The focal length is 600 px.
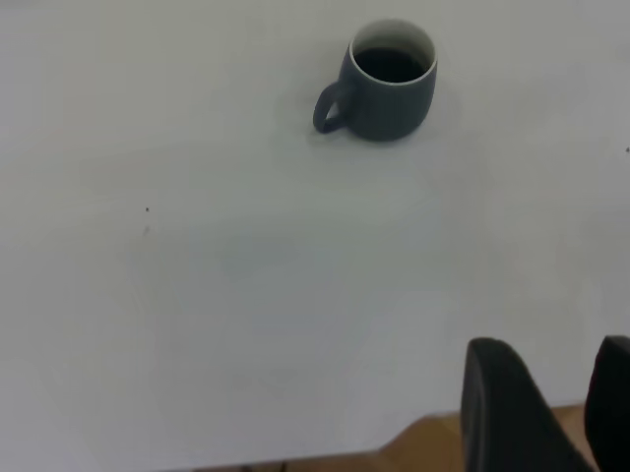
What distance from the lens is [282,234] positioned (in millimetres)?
552

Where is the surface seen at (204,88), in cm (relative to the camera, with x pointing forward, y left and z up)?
(61.7, 12.0, 15.8)

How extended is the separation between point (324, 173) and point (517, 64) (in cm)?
24.3

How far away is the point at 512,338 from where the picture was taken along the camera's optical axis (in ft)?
1.697

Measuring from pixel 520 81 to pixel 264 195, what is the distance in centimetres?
29.4

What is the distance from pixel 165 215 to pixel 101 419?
0.184 m

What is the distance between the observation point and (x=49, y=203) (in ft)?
1.839

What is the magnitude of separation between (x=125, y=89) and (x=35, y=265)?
19.9 centimetres

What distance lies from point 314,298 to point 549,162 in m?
0.268

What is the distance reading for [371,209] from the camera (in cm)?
56.5

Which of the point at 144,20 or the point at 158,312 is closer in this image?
the point at 158,312

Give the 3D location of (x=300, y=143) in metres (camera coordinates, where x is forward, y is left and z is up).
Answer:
(0.593, 0.021, 0.099)

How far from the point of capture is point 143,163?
0.579 m

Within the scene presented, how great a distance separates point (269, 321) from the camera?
0.519 meters

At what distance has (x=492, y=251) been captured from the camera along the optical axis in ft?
1.803

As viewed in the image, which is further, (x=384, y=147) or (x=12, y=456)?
(x=384, y=147)

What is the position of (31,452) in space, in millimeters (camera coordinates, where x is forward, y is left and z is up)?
(475, 227, -164)

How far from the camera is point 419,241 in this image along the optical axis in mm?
552

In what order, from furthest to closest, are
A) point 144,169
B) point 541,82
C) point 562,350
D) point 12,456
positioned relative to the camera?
point 541,82, point 144,169, point 562,350, point 12,456

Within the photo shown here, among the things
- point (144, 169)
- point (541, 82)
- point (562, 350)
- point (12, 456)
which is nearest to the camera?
point (12, 456)

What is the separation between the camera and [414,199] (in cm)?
57.0

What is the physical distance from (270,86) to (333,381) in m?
0.308
